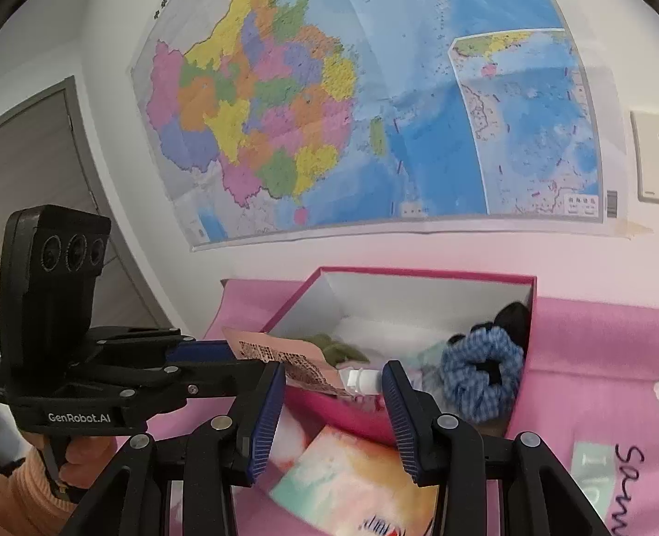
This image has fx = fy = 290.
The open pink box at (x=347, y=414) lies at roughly 0.202 m from the camera.
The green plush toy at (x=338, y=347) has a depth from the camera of 0.277 m.
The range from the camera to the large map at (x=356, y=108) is 0.293 m.
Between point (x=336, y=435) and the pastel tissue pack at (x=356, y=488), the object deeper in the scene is point (x=336, y=435).
